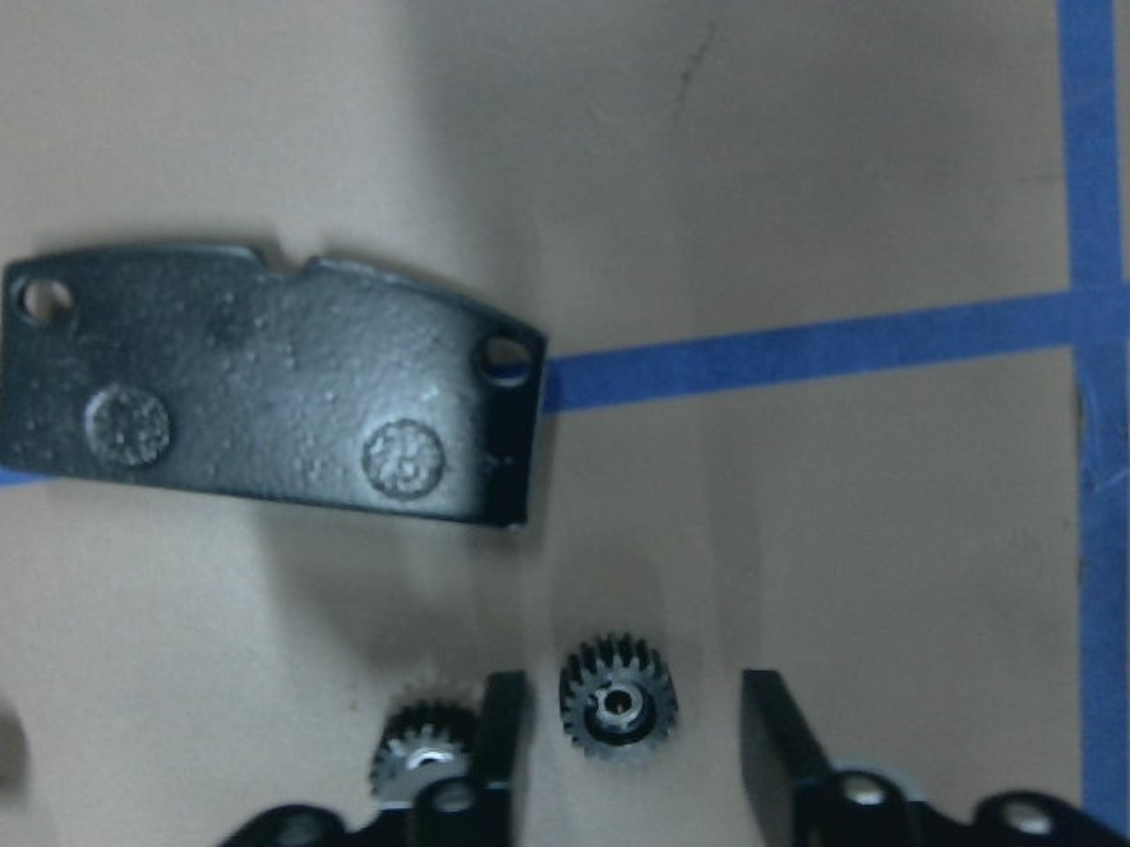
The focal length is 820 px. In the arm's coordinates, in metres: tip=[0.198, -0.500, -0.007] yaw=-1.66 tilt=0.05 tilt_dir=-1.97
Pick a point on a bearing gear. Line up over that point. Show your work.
Bearing gear: at (618, 689)
Where the gripper would land: (633, 720)
Offset right in the image ≈ -0.003 m
Offset up in the image ≈ 0.009 m
Image right, in the arm's axes = (cos(yaw), sin(yaw)) = (cos(-1.66), sin(-1.66)) = (-0.089, -0.996)
Image up, in the arm's axes = (-sin(yaw), cos(yaw)) = (0.996, -0.089)
Move = offset right * image right + offset up * image up = -0.003 * (-0.089, -0.996) + 0.009 * (0.996, -0.089) = (0.009, 0.002) m
Goal = tip + move = (0.198, -0.500) + (0.009, 0.002) = (0.207, -0.498) m
Length of the move = sqrt(0.009^2 + 0.002^2) = 0.009 m
Lined up to begin with (within 0.02 m)? 0.009 < 0.02, so yes
